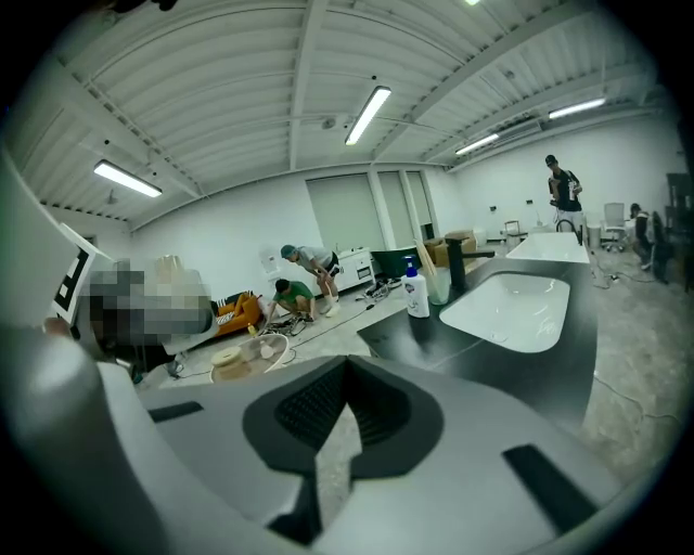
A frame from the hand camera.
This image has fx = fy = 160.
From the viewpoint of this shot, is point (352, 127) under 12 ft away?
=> yep
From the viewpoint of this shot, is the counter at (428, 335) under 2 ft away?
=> yep
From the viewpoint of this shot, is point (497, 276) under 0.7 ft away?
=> nope
